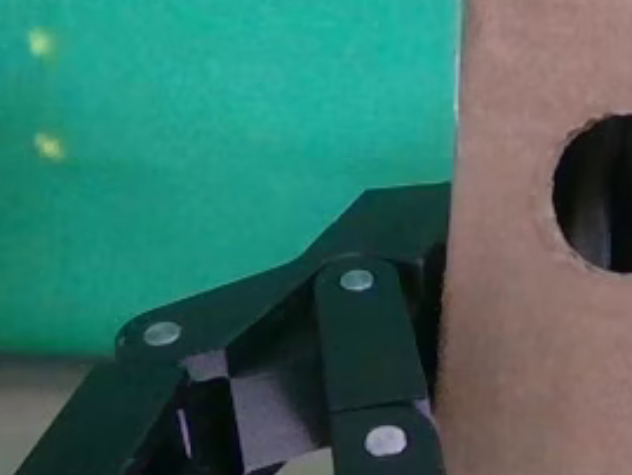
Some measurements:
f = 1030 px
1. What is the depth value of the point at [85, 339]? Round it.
54 cm.
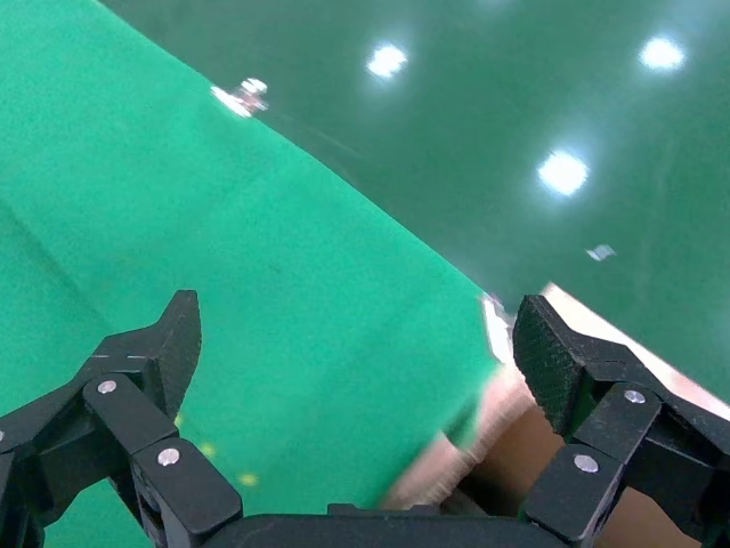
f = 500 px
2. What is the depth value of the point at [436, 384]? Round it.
49 cm.
